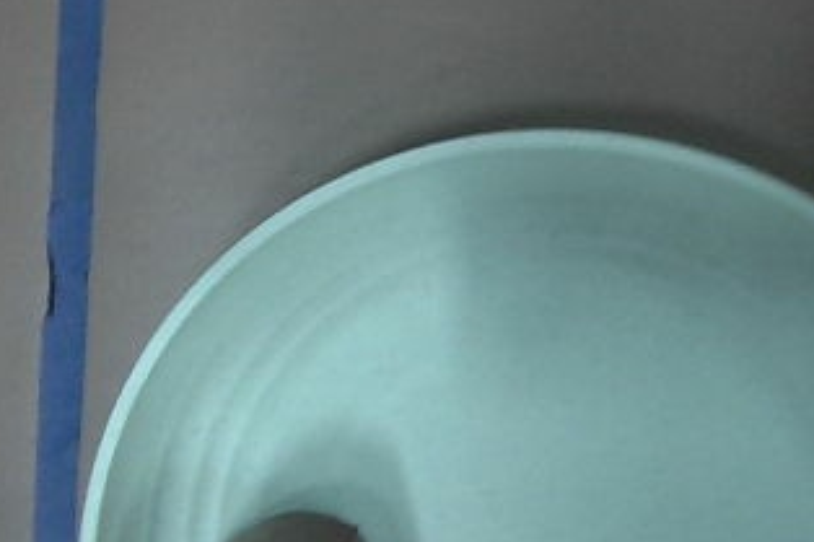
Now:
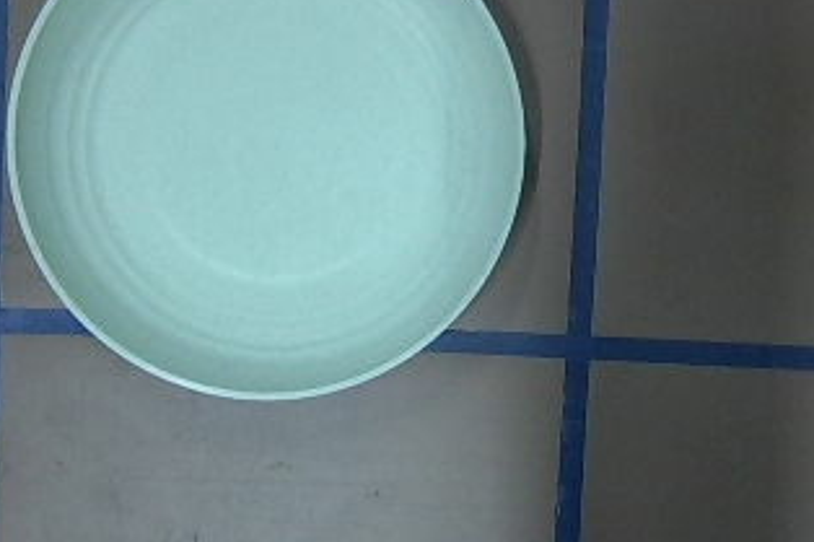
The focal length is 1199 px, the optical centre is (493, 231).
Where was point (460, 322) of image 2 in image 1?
out of view
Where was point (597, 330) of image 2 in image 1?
out of view
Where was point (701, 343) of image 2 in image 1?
out of view
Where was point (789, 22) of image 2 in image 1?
out of view
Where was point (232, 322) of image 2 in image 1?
out of view
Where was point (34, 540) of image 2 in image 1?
out of view
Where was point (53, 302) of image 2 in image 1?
out of view
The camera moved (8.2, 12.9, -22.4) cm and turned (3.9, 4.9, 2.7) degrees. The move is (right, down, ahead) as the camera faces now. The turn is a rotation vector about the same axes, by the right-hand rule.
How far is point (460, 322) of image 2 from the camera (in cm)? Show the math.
Same point in image 1: out of view, so can't triangulate
Estimated depth ≈ 49.0 cm
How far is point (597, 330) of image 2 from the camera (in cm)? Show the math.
Same point in image 1: out of view, so can't triangulate
Estimated depth ≈ 49.0 cm
